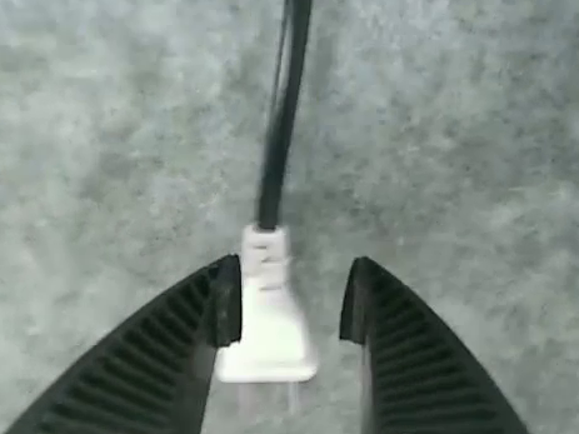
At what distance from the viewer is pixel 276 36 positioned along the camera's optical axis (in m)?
0.122

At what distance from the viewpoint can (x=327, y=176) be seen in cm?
13.5

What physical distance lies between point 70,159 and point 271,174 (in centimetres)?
4.6

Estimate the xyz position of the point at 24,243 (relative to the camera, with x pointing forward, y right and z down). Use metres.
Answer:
(0.137, -0.064, 0.006)

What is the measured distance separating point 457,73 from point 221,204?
6.3cm

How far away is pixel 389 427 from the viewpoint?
8.4 centimetres

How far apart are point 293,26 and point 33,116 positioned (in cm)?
6.1

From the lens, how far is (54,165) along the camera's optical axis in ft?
0.426

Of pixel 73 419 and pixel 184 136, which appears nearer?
pixel 73 419

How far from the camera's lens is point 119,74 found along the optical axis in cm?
12.3

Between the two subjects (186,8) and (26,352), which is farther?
(26,352)

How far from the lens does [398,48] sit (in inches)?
4.91

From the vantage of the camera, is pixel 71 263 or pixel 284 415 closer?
pixel 71 263

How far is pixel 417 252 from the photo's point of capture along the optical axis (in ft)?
0.472

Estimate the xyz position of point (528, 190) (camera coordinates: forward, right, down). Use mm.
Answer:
(140, 59, -7)

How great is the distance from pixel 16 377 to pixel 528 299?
0.137m

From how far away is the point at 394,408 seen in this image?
8.7 centimetres

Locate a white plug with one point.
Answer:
[265, 329]
